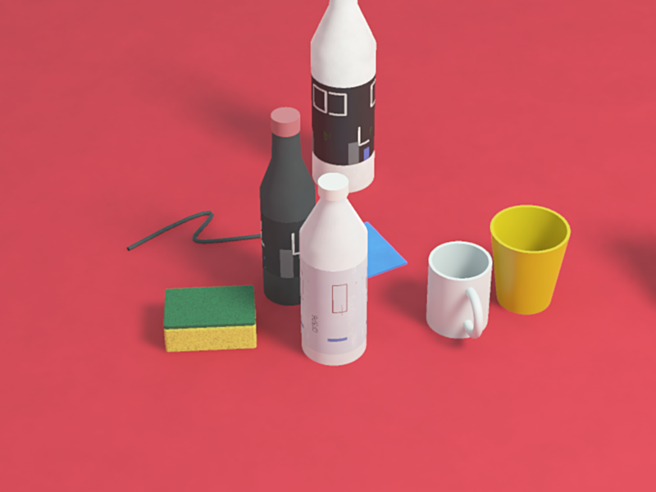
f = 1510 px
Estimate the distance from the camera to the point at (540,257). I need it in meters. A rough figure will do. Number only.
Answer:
1.6
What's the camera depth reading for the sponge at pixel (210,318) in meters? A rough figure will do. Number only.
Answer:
1.6
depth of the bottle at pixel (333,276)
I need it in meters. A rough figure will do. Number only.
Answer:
1.5
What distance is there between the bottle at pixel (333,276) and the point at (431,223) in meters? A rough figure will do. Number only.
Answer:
0.3
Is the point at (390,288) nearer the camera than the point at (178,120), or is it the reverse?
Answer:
point at (390,288)
